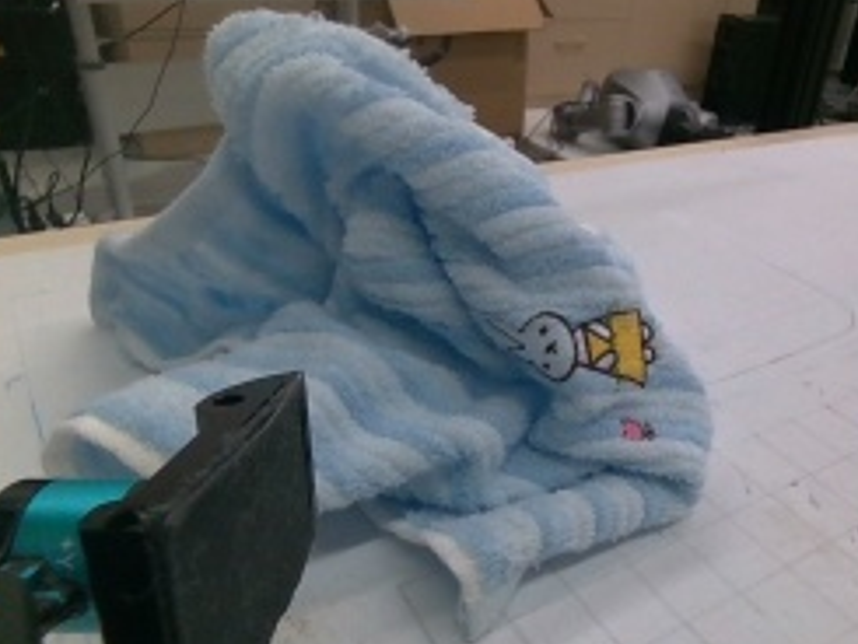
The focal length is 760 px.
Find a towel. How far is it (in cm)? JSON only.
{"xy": [369, 257], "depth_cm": 21.8}
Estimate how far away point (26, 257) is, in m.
0.348
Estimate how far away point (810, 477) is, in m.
0.251
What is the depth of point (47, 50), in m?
1.810
